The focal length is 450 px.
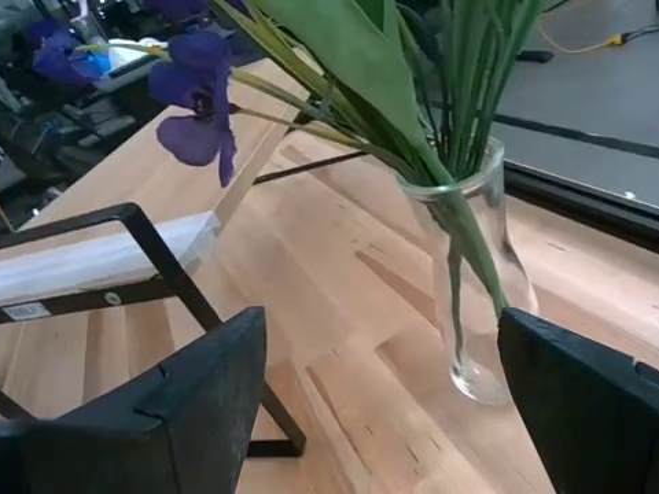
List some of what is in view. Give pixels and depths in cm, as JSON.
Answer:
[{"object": "blue vase", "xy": [470, 276], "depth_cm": 20.3}]

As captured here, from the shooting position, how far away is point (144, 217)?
17.7 centimetres

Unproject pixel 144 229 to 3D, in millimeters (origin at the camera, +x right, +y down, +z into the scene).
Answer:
(-72, -7, 177)

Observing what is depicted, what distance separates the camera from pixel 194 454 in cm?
6.8

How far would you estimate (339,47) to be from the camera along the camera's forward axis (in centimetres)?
13.4

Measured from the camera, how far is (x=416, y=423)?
0.825 feet

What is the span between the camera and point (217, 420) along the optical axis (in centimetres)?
7.6

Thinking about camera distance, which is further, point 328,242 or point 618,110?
point 618,110

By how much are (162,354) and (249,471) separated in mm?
167

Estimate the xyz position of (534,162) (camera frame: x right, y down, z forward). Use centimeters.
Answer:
(92.1, -37.8, 195.5)

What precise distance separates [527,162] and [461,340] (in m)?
1.979

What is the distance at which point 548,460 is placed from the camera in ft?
0.273

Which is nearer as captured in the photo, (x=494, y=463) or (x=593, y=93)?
(x=494, y=463)

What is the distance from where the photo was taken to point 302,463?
10.22 inches

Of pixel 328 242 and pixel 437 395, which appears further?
pixel 328 242

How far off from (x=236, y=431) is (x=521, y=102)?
275.9cm

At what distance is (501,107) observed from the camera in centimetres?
251.3

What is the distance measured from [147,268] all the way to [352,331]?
0.174 m
